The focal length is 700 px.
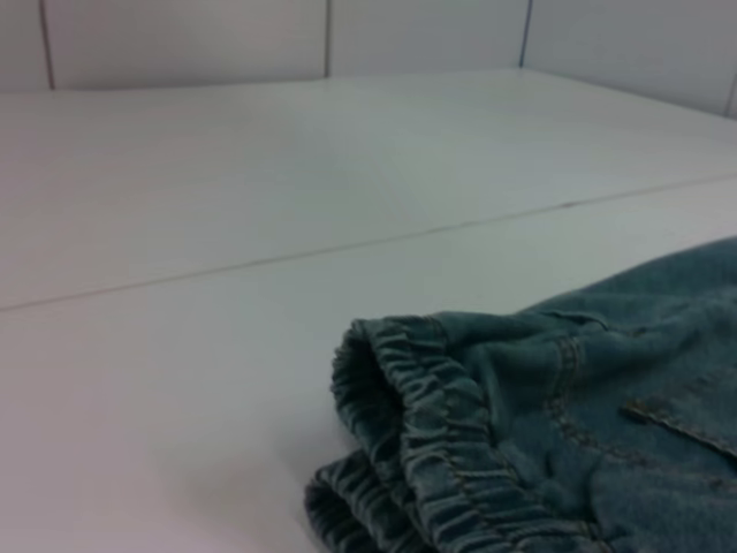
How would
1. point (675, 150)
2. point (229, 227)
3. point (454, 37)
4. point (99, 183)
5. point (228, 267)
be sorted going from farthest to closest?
1. point (454, 37)
2. point (675, 150)
3. point (99, 183)
4. point (229, 227)
5. point (228, 267)

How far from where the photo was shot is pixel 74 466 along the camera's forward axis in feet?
0.924

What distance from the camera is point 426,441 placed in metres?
0.248

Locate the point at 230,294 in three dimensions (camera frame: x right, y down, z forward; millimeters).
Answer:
(-78, 9, 421)

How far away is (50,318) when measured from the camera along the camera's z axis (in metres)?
0.385

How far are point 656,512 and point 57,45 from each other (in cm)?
86.7

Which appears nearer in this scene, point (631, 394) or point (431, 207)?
point (631, 394)

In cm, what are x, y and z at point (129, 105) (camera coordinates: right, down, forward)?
(-28.0, -21.2, 85.7)

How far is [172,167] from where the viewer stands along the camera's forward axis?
0.641 metres

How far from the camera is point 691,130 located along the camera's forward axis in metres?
0.891

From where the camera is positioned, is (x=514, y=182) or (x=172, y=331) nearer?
(x=172, y=331)

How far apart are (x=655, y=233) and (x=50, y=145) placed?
55.5cm

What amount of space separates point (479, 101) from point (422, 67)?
0.215 metres

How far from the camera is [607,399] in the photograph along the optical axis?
31.8 centimetres

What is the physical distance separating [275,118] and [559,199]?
1.224ft

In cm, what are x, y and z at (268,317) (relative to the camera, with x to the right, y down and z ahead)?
(-5.2, 2.1, 39.7)

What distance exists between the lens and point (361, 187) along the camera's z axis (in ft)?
2.032

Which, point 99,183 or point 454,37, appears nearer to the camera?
point 99,183

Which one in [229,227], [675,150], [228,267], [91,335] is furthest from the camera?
[675,150]

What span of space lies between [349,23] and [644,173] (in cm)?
54.3

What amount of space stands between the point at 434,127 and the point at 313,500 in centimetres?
64.2

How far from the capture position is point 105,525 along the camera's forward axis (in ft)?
0.835

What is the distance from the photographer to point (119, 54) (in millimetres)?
912
